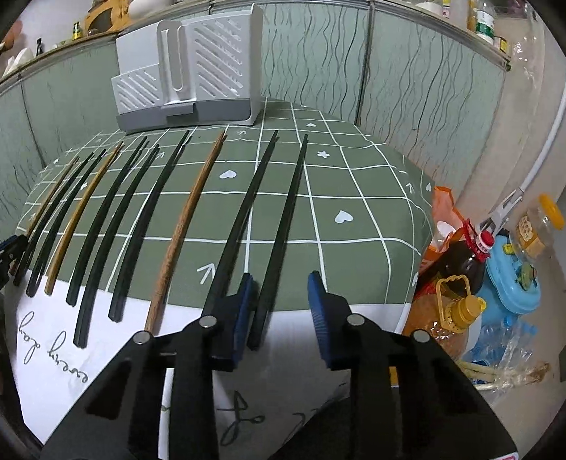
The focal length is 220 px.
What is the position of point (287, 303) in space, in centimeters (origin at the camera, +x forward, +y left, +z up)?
(12.0, -0.2, -4.2)

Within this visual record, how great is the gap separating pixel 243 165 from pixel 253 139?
6.5 centimetres

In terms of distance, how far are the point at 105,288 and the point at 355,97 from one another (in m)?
0.647

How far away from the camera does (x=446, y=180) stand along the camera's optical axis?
569 mm

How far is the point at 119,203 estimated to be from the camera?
16.6 cm

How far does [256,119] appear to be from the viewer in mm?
310

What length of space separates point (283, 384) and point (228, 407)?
1.18 inches

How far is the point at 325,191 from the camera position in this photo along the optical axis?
19.1 cm

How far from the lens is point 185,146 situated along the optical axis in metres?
0.238

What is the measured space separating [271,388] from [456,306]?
1.069ft

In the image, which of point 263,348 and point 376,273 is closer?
point 263,348

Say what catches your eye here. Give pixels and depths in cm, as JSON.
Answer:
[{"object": "slotted white plastic holder", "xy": [189, 68], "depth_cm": 22.2}, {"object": "outermost black chopstick", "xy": [284, 229], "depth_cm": 15.8}]

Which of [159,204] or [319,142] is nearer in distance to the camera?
[159,204]

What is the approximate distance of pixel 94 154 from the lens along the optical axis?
0.246 meters

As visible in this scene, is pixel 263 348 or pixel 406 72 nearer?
pixel 263 348

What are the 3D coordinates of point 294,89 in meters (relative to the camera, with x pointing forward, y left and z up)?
(0.537, -0.033, 0.395)

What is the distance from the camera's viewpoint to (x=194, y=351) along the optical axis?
0.202 ft

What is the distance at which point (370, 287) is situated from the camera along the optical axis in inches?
5.08
